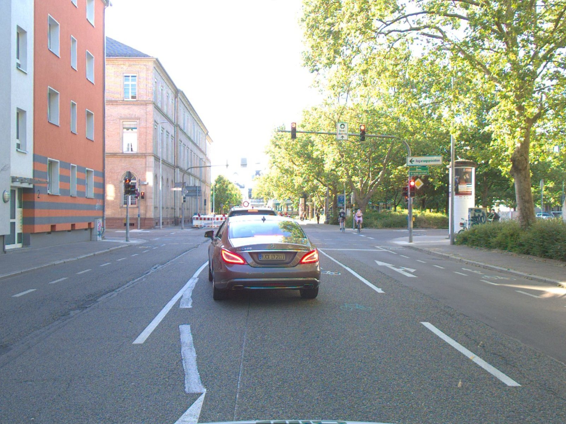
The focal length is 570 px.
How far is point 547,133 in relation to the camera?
22.1m

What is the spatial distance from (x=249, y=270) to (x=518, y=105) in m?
12.9

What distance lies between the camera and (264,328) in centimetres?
751

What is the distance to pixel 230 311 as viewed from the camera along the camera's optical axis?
28.9ft

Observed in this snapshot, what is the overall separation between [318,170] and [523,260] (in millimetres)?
52255

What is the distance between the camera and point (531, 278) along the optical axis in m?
14.4

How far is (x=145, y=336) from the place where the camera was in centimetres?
713

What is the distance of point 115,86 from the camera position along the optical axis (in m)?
47.3

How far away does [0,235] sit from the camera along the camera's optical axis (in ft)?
60.0

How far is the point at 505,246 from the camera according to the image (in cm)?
2112

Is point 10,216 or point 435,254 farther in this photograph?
point 435,254

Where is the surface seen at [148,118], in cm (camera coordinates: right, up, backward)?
(-1118, 741, -4733)

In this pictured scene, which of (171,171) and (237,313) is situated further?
(171,171)

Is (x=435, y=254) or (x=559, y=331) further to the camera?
(x=435, y=254)

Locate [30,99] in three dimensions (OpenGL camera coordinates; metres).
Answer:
(-9.30, 3.94, -20.85)

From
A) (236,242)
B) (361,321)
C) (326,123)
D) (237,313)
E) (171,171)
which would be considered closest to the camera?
(361,321)

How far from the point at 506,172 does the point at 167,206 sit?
1483 inches

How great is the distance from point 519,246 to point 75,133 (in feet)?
63.2

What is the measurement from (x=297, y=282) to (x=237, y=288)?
978mm

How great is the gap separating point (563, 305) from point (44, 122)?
19197 millimetres

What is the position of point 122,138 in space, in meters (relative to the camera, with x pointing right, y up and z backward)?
(-13.37, 5.84, -47.42)

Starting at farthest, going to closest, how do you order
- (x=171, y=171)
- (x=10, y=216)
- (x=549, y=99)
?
(x=171, y=171) > (x=549, y=99) > (x=10, y=216)

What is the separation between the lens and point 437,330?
762 centimetres
